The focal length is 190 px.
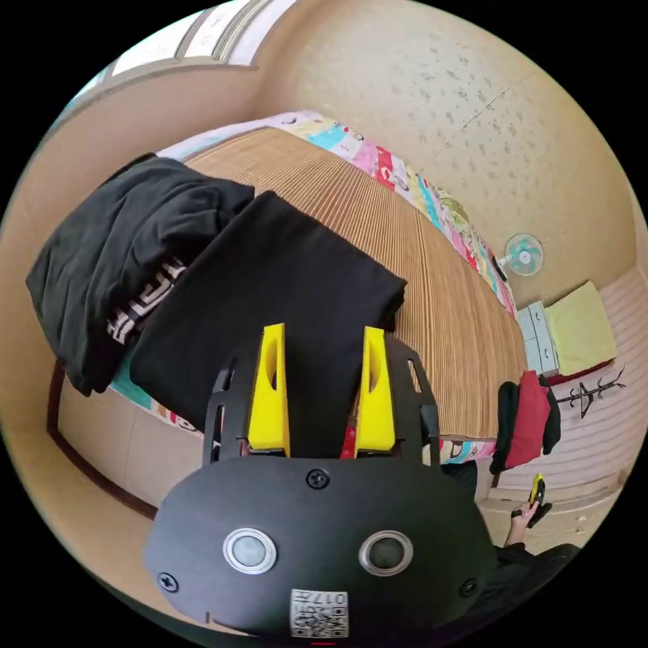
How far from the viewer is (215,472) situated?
1.71 inches

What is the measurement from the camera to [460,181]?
89.9cm

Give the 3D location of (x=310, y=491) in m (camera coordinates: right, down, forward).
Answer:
(-0.004, 0.045, 0.042)

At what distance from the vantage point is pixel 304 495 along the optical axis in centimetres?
4.1

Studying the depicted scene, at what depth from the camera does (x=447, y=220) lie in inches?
34.90

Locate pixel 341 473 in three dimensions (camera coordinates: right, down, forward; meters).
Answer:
(0.004, 0.041, 0.047)

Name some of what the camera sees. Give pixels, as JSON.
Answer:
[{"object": "bed", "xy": [432, 270]}, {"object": "folded black pants", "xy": [270, 297]}]

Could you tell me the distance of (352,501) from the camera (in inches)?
1.57

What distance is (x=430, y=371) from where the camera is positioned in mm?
364

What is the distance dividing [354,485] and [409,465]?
0.02 m

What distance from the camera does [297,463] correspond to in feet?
0.16

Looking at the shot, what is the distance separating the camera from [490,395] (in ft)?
1.62
